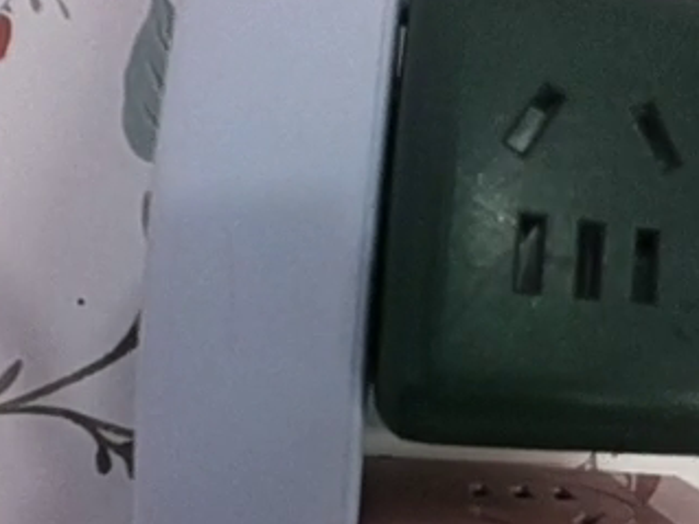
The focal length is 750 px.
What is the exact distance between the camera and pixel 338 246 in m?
0.080

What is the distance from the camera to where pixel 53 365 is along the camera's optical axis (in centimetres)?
11.6

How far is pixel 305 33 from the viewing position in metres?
0.082

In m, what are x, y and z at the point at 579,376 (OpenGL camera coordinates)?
(0.024, -0.012, -0.073)

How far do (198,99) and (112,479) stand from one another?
6.8 cm

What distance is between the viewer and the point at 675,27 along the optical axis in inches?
3.01

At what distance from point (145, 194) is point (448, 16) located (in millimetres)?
62

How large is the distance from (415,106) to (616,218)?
0.080 ft

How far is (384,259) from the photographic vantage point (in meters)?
0.081

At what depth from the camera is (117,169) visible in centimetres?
11.9

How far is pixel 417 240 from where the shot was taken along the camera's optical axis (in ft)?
0.253

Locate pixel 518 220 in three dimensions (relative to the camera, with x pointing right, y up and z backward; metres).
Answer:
(0.017, 0.004, -0.075)

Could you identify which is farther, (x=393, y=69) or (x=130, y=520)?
(x=130, y=520)

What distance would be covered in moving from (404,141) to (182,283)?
29 millimetres

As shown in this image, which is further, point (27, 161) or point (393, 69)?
point (27, 161)

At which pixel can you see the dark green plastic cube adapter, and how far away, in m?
(605, 237), 0.075 m

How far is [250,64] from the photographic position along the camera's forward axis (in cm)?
8.3
